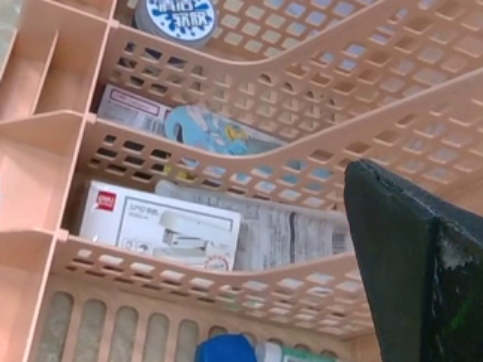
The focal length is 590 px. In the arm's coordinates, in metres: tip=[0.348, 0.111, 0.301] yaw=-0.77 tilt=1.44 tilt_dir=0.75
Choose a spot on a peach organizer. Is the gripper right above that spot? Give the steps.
Peach organizer: at (458, 48)
Spot straight below the gripper: (37, 322)
Gap right in the image ≈ 0.247 m
Gap up in the image ≈ 0.174 m
Image right, in the arm's axes = (cos(yaw), sin(yaw)) = (cos(-0.77), sin(-0.77)) = (0.718, -0.696)
Image up, in the arm's axes = (-sin(yaw), cos(yaw)) = (0.696, 0.718)
Move = gap right * image right + gap up * image up = 0.247 * (0.718, -0.696) + 0.174 * (0.696, 0.718) = (0.298, -0.047) m
Goal = tip + move = (0.348, 0.111) + (0.298, -0.047) = (0.646, 0.064) m
Distance to move = sqrt(0.298^2 + (-0.047)^2) = 0.302 m
Lined up (within 0.02 m)? 0.302 >= 0.02, so no
